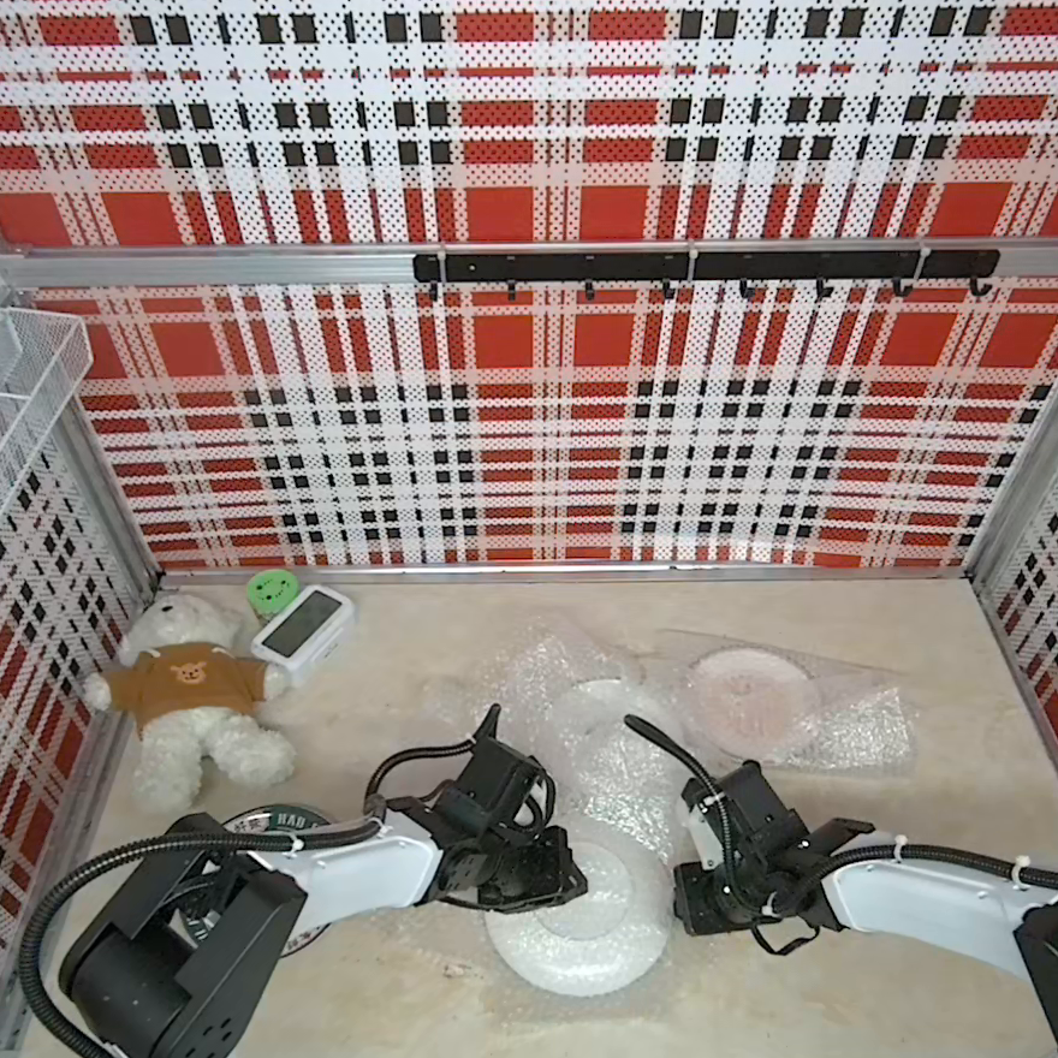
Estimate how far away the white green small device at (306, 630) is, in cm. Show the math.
Real size ~ 13.2 cm
Edges: (270, 666), (342, 594)
Size in pixels = sqrt((342 - 270)**2 + (666 - 594)**2) = 102 px
Focal length ~ 880 px
Distance from the camera = focal length * real size / size in pixels = 880 * 13.2 / 102 = 113.9 cm
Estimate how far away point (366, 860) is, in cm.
58.8
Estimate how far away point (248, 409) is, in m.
1.07
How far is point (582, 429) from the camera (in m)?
1.12
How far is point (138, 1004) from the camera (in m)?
0.47
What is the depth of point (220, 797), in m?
1.00
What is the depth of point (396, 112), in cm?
81.8
